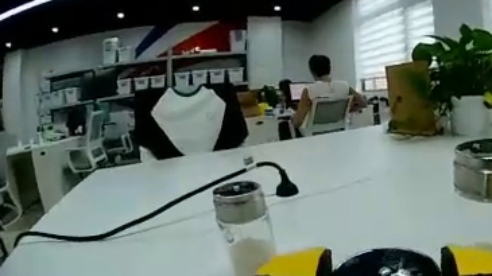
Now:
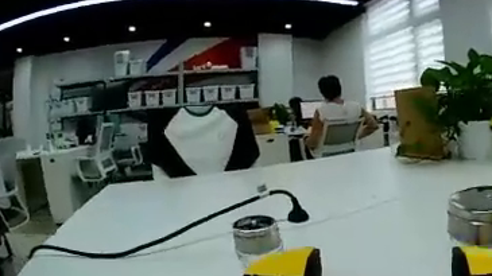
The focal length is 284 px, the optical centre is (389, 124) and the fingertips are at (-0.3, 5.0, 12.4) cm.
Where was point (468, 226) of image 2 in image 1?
[477, 176]
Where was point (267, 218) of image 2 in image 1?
[250, 183]
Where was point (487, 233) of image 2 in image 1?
out of view
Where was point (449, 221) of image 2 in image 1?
[455, 172]
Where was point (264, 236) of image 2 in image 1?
[247, 202]
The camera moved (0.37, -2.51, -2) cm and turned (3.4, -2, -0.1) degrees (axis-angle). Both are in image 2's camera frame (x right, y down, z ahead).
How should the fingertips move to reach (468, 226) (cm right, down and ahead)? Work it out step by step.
In image 1: (477, 176)
Lens distortion: too large to triangulate
Estimated depth ~ 15.8 cm
Right of the camera ~ 4.7 cm
Down from the camera ~ 6.1 cm
From the fingertips = (right, down, depth) - fingertips = (4.7, 6.1, 15.8) - (-0.3, 5.0, 12.4) = (5.0, 1.1, 3.4) cm
If I closed now, would that point be between the fingertips? no
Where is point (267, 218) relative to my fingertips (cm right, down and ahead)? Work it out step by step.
In image 1: (250, 183)
Lens distortion: too large to triangulate
Estimated depth ~ 23.7 cm
Right of the camera ~ -11.4 cm
Down from the camera ~ 8.8 cm
From the fingertips = (right, down, depth) - fingertips = (-11.4, 8.8, 23.7) - (-0.3, 5.0, 12.4) = (-11.1, 3.8, 11.3) cm
If I closed now, would that point be between the fingertips? no
